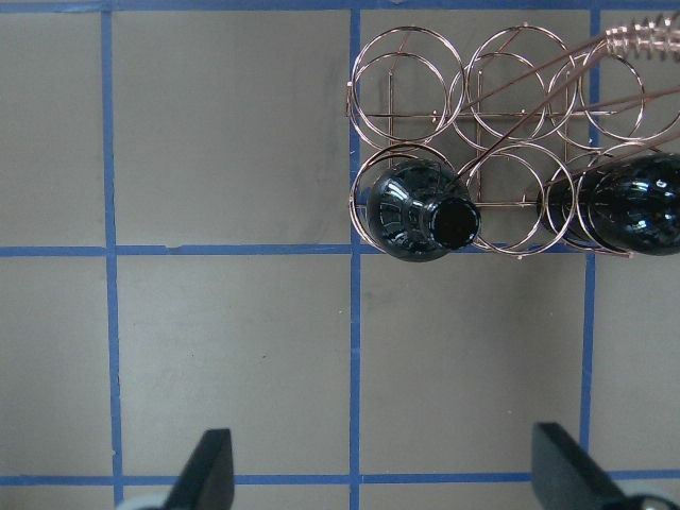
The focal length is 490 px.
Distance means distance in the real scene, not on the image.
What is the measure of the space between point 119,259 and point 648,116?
21.54 inches

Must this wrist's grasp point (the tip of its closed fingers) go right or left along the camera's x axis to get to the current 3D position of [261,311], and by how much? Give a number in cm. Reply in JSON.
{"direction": "left", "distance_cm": 9.6}

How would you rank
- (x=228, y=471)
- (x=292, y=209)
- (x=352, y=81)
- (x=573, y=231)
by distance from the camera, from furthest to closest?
(x=292, y=209) > (x=352, y=81) > (x=573, y=231) > (x=228, y=471)

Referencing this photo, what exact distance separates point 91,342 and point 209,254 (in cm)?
15.1

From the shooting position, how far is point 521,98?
48.5 cm

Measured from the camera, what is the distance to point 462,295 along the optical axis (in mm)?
496

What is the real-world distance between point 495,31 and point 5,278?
1.794 ft

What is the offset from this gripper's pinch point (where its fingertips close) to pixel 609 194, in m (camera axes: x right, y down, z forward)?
(0.177, -0.101, 0.191)

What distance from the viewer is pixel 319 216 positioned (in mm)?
490

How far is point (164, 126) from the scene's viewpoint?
48.3cm

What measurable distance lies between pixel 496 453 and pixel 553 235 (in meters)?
0.231

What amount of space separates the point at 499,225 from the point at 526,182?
0.050 m

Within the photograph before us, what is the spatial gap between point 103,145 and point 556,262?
1.529 ft

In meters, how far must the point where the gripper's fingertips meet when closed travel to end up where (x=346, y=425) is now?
0.365

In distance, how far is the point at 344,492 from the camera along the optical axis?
0.509 metres

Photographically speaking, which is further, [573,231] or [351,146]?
[351,146]

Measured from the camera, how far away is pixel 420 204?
0.274 m

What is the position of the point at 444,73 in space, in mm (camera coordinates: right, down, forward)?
(97, -175, 483)

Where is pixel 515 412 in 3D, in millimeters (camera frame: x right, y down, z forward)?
(175, 166, 505)

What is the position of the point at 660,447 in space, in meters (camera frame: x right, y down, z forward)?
(0.328, 0.205, 0.508)

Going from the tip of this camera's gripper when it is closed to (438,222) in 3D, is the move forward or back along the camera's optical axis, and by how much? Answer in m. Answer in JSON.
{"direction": "forward", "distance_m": 0.078}

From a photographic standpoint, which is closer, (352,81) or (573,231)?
(573,231)

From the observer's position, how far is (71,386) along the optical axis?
1.638ft

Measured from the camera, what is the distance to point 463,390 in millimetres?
503

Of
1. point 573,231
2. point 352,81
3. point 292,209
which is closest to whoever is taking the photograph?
point 573,231

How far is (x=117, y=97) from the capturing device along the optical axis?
48.0cm

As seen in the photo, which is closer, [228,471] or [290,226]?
[228,471]
